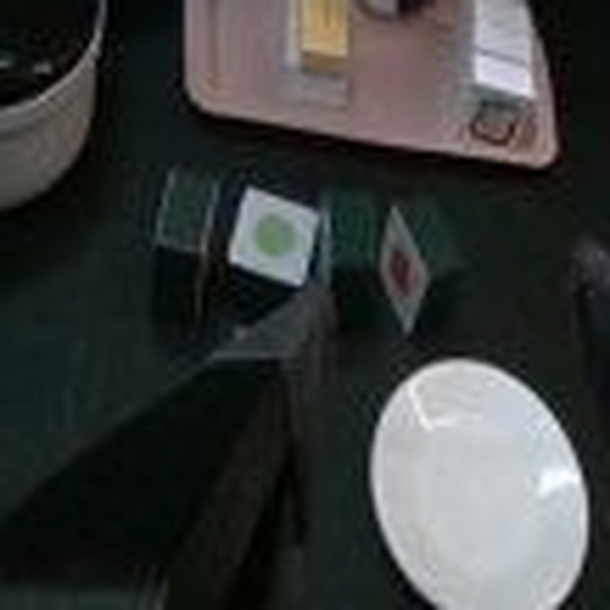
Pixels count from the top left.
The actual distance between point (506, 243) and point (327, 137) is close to 4.2 inches.
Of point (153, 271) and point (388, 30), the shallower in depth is point (153, 271).
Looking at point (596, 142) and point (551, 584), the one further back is point (596, 142).
